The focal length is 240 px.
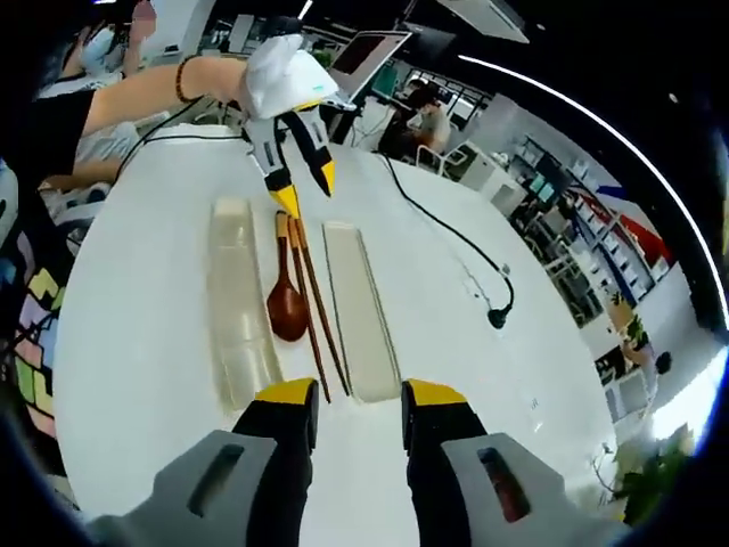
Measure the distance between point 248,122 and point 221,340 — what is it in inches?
8.00

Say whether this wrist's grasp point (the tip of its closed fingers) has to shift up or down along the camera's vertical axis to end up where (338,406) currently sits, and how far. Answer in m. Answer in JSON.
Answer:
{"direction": "down", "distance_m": 0.060}

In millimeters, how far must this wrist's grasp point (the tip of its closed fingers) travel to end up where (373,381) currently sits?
98

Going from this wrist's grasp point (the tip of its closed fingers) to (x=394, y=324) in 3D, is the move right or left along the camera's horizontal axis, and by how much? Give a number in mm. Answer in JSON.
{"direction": "right", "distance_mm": 27}

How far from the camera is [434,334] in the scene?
285 mm

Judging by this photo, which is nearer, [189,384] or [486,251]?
[189,384]

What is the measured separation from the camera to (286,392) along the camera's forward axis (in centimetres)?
9.0

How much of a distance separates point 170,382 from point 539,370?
53.3 cm

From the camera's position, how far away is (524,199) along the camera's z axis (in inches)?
123.39

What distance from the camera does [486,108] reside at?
382.6 centimetres

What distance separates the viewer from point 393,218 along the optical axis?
0.424 meters

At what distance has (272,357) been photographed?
0.624 ft

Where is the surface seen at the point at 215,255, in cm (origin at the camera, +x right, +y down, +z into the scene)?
(-15.5, -1.9, 22.5)

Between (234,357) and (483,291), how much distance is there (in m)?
0.405

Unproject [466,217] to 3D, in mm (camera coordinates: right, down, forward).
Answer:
(293, -156, 613)

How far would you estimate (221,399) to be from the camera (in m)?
0.147

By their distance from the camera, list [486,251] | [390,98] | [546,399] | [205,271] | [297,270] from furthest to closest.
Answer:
[390,98]
[486,251]
[546,399]
[297,270]
[205,271]

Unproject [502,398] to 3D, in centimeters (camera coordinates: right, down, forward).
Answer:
(19.7, 17.4, 26.0)

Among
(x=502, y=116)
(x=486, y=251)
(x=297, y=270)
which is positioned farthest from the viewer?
(x=502, y=116)

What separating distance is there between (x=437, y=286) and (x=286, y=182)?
0.255 m

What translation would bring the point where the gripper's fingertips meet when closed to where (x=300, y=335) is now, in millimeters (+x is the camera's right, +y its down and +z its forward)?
(-64, -1, 72)

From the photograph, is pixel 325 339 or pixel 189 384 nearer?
pixel 189 384

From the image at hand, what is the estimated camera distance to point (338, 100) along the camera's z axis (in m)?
0.443

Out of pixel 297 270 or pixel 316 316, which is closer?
pixel 316 316

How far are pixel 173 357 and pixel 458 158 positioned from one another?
3499mm

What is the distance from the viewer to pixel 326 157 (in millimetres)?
260

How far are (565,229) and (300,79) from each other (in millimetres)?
4448
